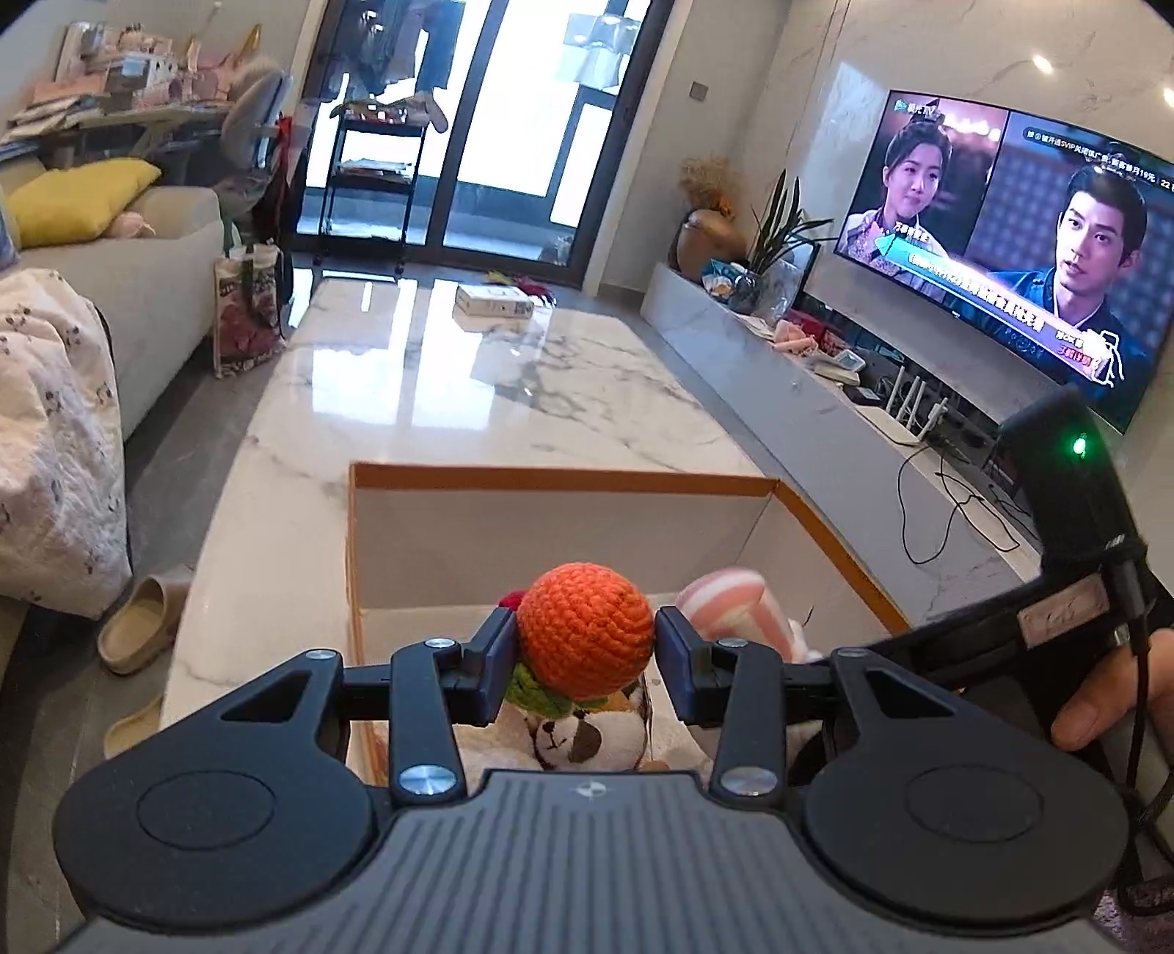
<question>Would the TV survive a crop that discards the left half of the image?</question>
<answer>yes</answer>
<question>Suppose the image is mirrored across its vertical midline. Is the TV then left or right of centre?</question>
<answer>left</answer>
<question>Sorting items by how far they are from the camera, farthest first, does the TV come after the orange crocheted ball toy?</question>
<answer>no</answer>
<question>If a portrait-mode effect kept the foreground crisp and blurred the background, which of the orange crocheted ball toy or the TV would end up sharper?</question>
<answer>the orange crocheted ball toy</answer>
